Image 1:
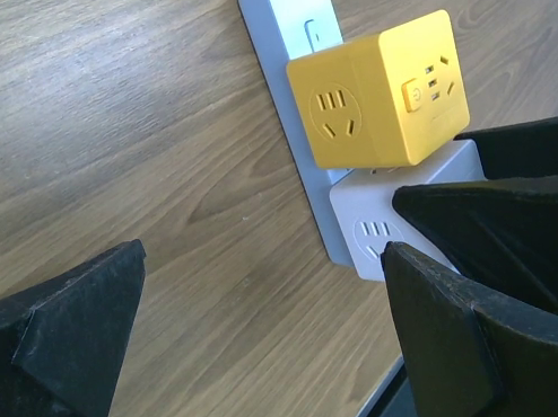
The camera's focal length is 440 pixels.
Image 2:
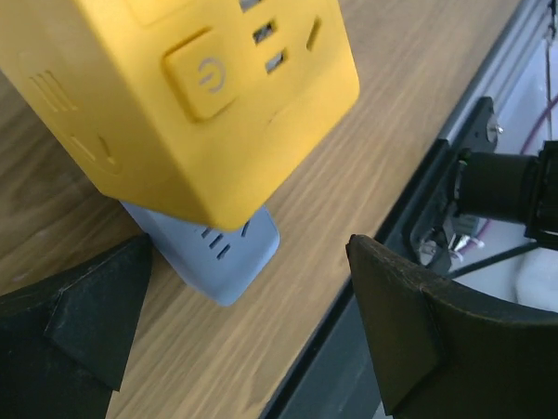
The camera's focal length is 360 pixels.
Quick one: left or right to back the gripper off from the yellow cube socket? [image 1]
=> Left.
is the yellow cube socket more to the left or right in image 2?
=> Left.
